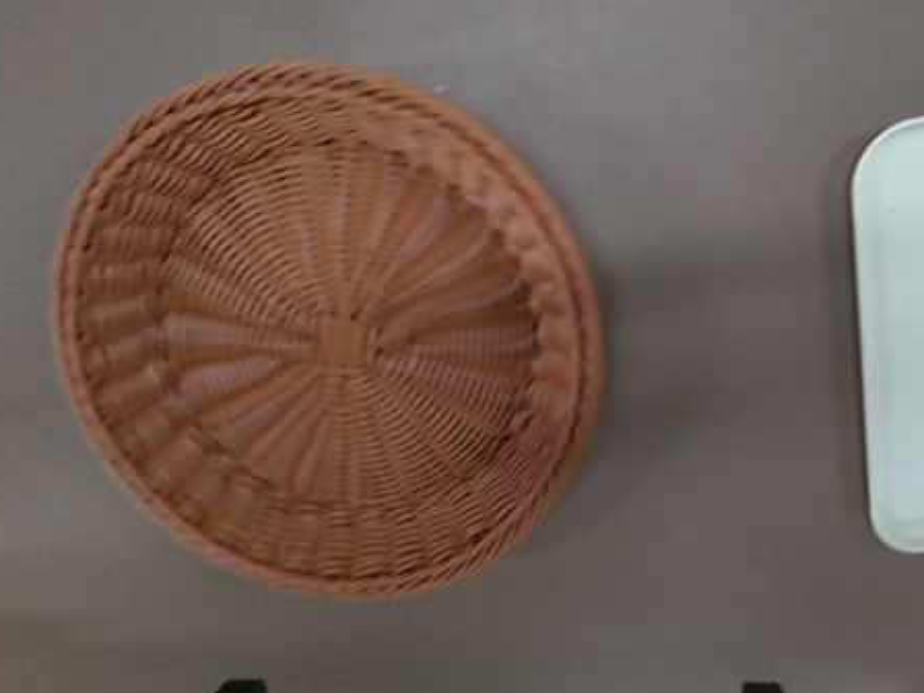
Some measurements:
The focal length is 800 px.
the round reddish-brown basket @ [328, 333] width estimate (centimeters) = 28.7
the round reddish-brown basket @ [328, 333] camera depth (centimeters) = 46.6
